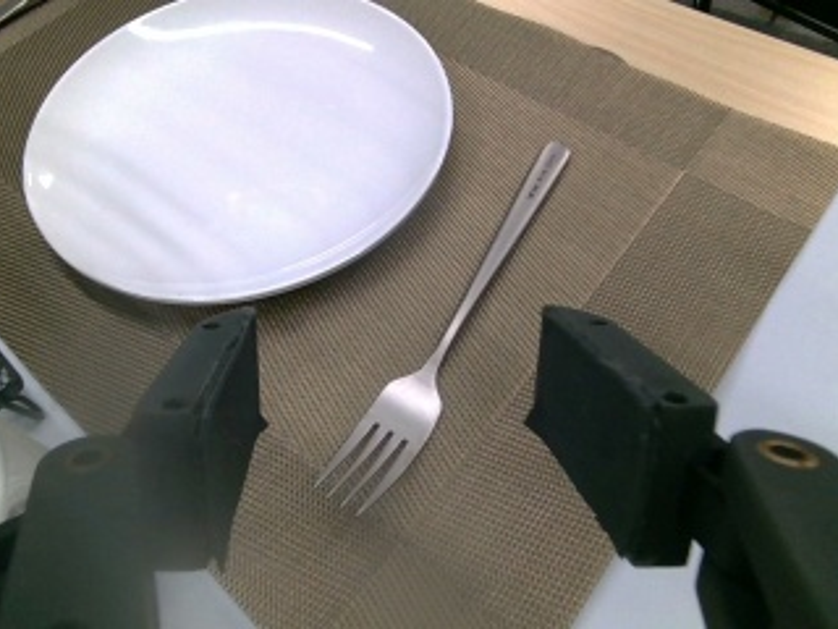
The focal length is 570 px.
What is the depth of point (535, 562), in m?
0.183
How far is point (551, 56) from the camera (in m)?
0.295
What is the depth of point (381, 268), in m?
0.241
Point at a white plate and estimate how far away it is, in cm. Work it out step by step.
Pixel: (242, 129)
Edges: (24, 152), (443, 152)
Apparent size = 443 - 24 = 419 px
True size ≈ 19.5 cm
Depth = focal length · true size / apparent size = 570 · 19.5 / 419 = 26.5 cm
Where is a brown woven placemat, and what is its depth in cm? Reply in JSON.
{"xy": [695, 190], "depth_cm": 24.7}
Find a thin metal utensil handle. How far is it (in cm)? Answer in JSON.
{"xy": [540, 176], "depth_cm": 25.6}
